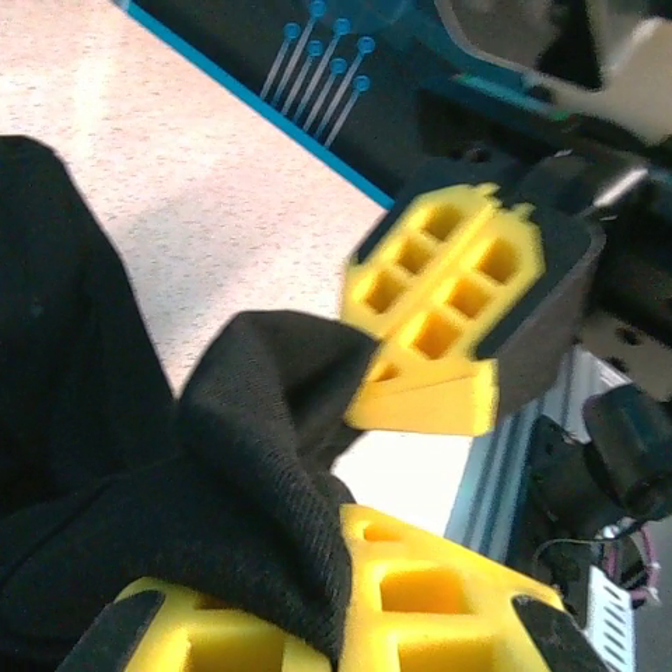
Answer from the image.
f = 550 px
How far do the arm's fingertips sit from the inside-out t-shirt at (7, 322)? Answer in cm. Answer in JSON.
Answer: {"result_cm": 27.1}
